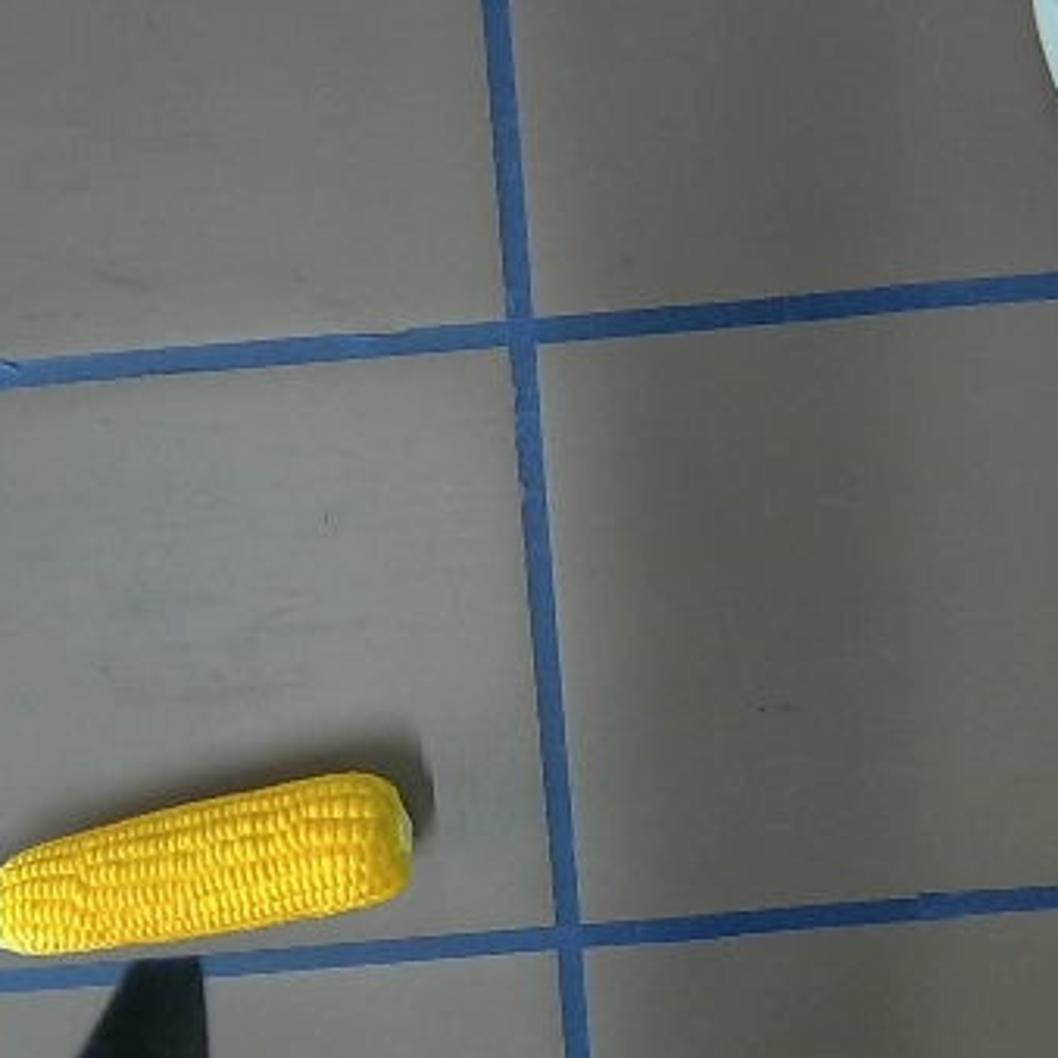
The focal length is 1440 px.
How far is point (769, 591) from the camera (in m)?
0.543
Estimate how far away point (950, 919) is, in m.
0.561
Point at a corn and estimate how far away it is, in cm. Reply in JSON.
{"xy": [310, 850], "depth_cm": 51.0}
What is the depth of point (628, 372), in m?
0.532
